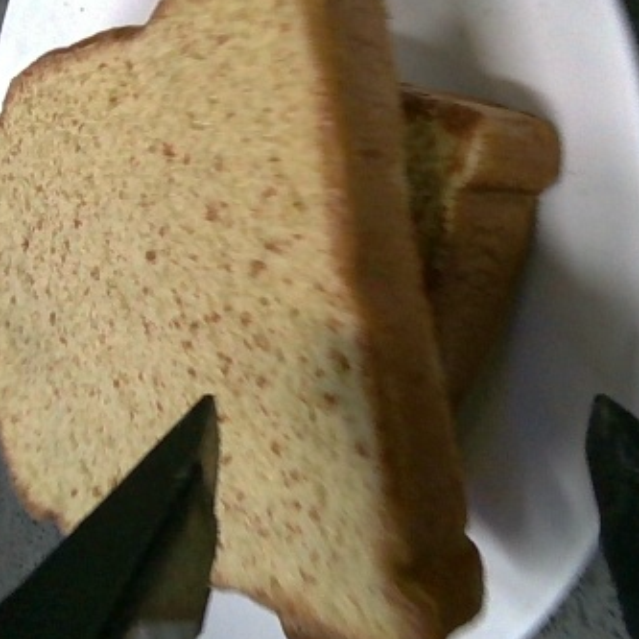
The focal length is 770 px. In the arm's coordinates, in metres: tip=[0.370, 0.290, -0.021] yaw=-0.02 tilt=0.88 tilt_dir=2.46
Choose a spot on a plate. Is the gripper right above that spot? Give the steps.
Plate: pixel (505, 8)
Spot straight below the gripper: (438, 399)
Offset right in the picture ≈ -0.006 m, ignoring height (the point only appears right of the landing spot because of the viewpoint)
Offset up in the picture ≈ 0.062 m
Picture right, in the arm's axes = (cos(yaw), sin(yaw)) = (cos(-0.02), sin(-0.02)) = (1.000, -0.020)
Picture up, in the arm's axes = (-sin(yaw), cos(yaw)) = (0.020, 1.000)
Move = offset right × picture right + offset up × picture up = -0.006 × (1.000, -0.020) + 0.062 × (0.020, 1.000) = (-0.005, 0.062) m
New position = tip + move = (0.370, 0.290) + (-0.005, 0.062) = (0.365, 0.352) m
Length of the move = √((-0.005)² + 0.062²) = 0.062 m
Lined up (within 0.02 m)? 0.062 ≥ 0.02, so no
